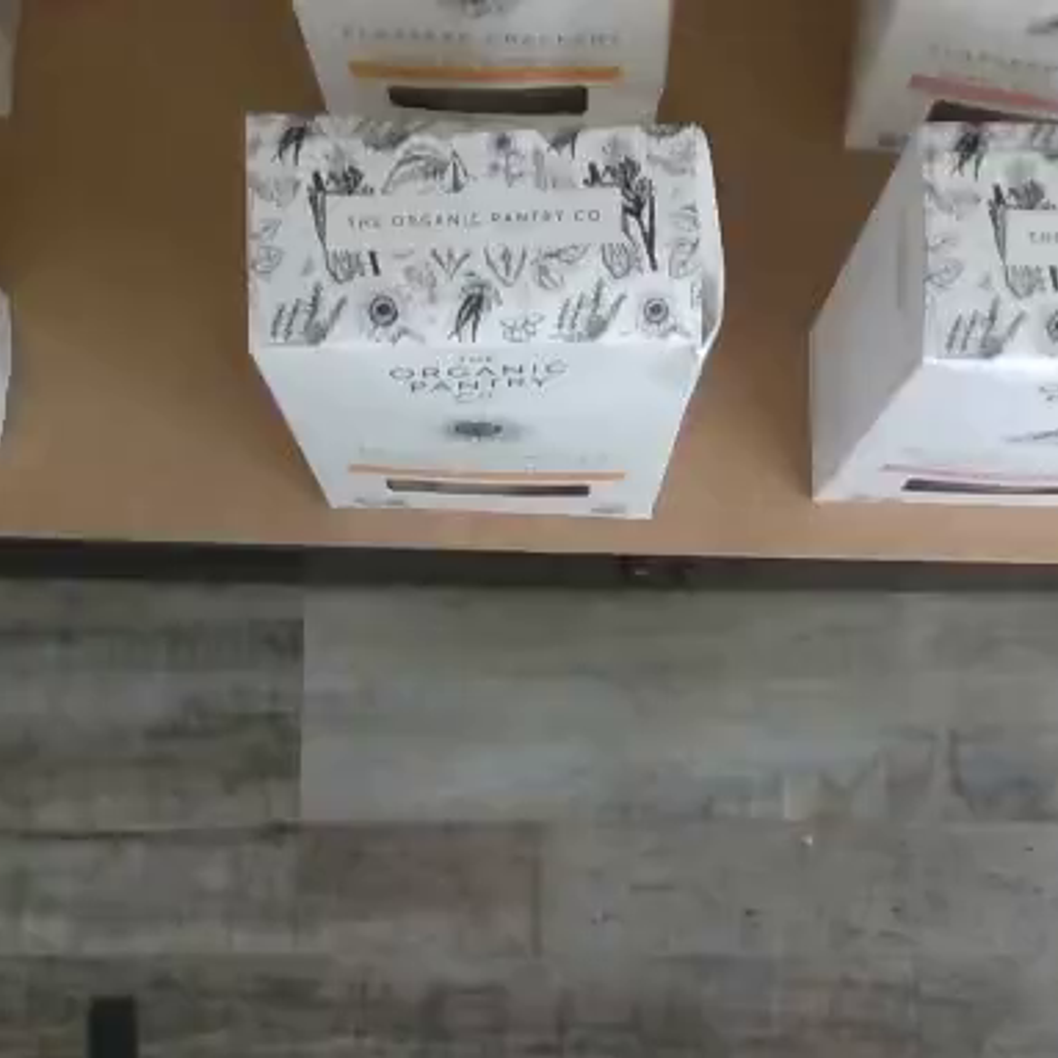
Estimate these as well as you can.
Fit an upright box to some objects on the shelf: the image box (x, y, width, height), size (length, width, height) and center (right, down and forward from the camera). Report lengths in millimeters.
- white patterned cracker box: [249, 116, 475, 403], [120, 65, 192], [-12, -52, 529] mm

